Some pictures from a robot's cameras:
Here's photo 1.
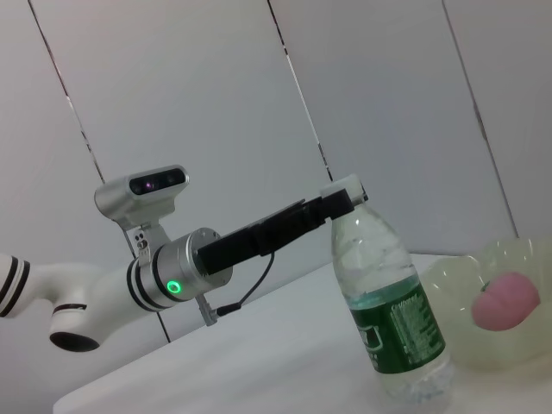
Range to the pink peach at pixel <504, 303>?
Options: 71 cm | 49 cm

49 cm

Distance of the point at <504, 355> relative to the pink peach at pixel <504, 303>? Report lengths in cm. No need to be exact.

5 cm.

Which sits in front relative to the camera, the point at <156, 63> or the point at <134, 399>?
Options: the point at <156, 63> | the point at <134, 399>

the point at <134, 399>

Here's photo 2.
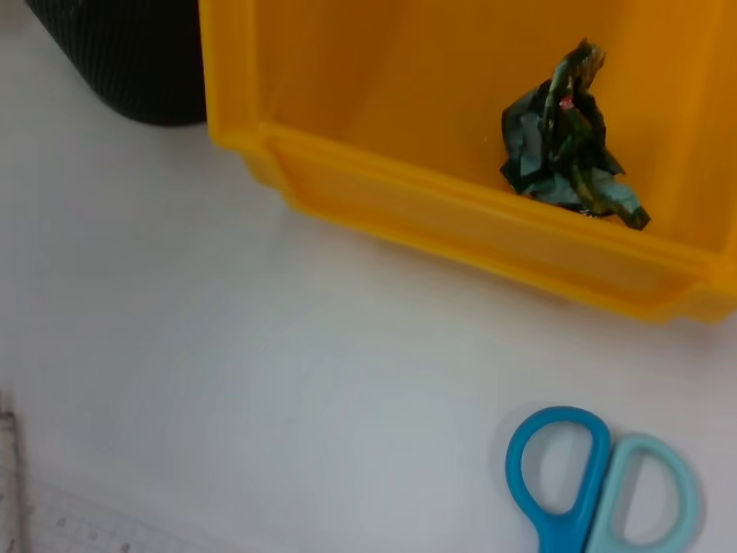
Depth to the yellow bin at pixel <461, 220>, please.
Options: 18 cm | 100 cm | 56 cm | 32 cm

18 cm

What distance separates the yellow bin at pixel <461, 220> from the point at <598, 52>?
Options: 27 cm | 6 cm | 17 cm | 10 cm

6 cm

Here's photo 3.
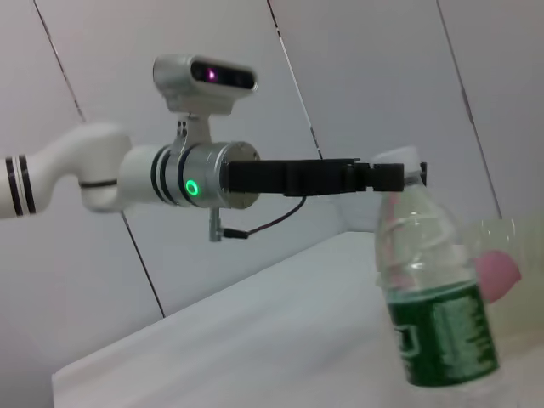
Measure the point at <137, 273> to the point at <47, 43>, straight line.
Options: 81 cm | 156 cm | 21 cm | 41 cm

41 cm

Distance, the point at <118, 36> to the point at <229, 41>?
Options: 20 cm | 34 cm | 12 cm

20 cm

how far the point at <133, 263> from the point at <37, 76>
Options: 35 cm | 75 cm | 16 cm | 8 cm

35 cm

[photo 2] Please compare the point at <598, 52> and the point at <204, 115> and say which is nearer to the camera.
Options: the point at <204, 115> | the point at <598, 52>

the point at <598, 52>

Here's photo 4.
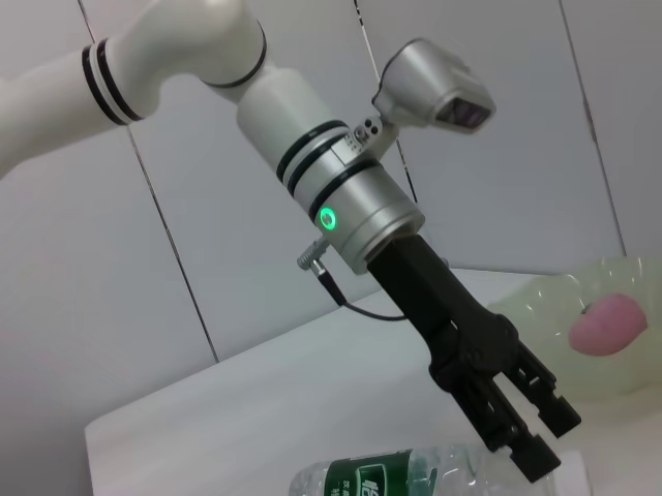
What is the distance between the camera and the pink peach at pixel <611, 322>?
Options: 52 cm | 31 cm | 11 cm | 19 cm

52 cm

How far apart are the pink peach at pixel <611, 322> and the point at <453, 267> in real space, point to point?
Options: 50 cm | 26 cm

50 cm

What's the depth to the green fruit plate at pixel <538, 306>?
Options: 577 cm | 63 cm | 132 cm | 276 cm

63 cm

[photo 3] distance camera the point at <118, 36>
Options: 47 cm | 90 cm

90 cm

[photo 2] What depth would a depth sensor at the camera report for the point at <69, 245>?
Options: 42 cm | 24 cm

24 cm

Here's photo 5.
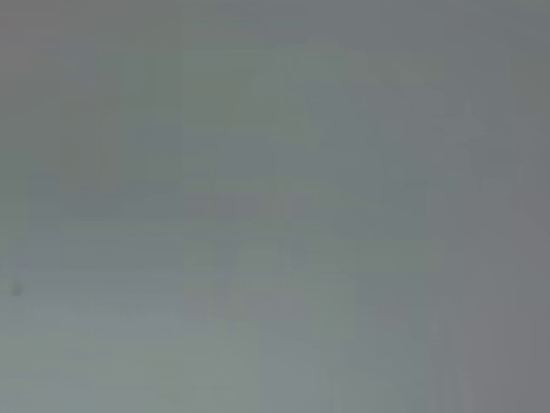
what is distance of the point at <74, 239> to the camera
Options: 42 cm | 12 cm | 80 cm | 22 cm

22 cm

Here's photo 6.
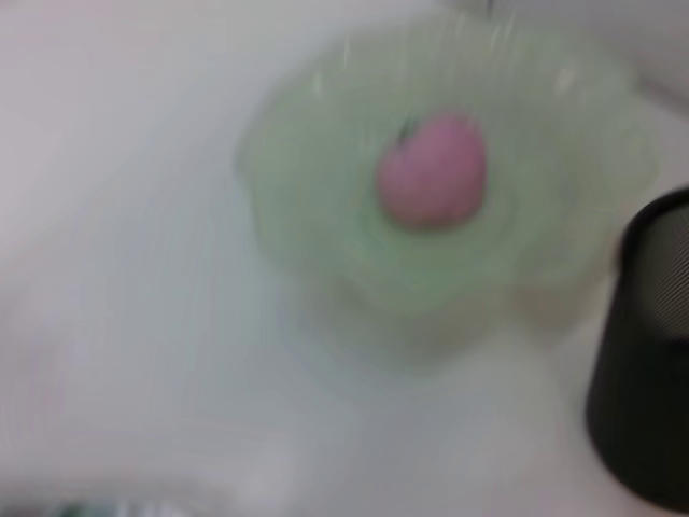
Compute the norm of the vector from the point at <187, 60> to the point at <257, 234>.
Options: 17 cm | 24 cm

24 cm

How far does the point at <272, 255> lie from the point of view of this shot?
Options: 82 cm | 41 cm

41 cm

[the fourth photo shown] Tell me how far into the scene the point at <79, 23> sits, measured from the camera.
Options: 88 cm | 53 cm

88 cm

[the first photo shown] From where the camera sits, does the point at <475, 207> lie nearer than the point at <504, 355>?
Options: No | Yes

No

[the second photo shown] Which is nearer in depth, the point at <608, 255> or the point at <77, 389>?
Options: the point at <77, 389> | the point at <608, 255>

the point at <608, 255>

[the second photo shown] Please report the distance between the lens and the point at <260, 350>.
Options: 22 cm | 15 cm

22 cm

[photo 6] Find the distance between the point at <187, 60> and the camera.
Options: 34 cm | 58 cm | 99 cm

58 cm

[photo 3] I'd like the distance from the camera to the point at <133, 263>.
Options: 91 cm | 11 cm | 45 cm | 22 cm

91 cm

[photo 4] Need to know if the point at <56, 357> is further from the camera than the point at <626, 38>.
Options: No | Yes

Yes

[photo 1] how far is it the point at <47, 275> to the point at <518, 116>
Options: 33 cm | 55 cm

55 cm

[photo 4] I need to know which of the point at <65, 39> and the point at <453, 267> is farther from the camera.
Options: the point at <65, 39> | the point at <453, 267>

the point at <453, 267>

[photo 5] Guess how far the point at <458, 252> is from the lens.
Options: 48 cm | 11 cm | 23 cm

23 cm

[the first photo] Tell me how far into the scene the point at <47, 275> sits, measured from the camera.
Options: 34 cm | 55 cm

55 cm

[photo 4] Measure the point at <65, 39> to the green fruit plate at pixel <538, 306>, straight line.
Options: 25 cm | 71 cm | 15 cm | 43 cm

71 cm

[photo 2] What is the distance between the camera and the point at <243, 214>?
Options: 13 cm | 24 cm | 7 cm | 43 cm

24 cm

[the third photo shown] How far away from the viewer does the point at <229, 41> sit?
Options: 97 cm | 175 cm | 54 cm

97 cm

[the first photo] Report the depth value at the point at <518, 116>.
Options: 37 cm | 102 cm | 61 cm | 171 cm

61 cm

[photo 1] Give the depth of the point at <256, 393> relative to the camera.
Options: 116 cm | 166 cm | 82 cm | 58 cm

58 cm

